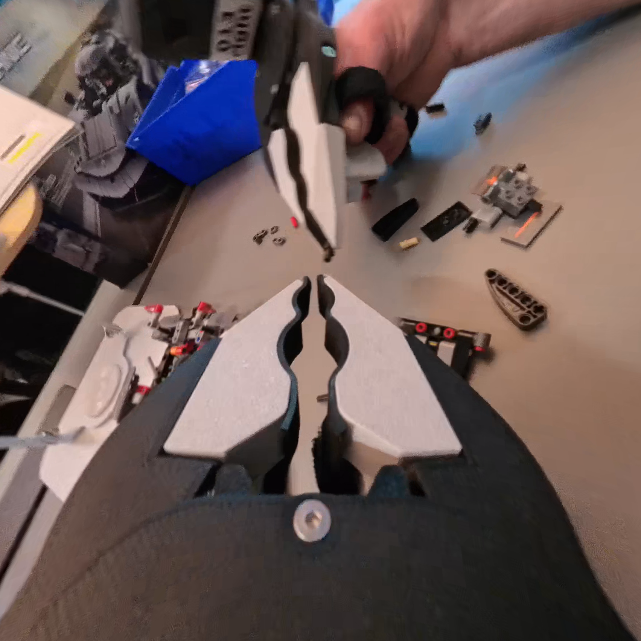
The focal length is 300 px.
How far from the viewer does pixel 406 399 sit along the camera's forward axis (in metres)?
0.076

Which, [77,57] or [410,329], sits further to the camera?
[77,57]

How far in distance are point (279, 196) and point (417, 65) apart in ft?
0.619

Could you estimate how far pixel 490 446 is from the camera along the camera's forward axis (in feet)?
0.215

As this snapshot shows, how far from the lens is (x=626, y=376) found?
0.459ft

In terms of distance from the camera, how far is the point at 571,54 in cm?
21.9

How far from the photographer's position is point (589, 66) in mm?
207

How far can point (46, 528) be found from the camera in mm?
320

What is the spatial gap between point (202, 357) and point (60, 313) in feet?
3.596

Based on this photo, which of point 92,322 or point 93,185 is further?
point 92,322

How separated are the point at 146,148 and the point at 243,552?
0.537m

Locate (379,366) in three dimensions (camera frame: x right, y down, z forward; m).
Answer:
(0.016, 0.012, 0.085)

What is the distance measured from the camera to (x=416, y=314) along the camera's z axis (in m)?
0.203

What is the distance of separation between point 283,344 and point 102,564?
0.198ft

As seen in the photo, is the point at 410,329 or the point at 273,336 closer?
the point at 273,336

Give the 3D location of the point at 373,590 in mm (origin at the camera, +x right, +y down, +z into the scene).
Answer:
(7, 37, 44)

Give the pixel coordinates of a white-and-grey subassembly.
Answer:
(182, 331)

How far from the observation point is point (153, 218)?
46.8cm
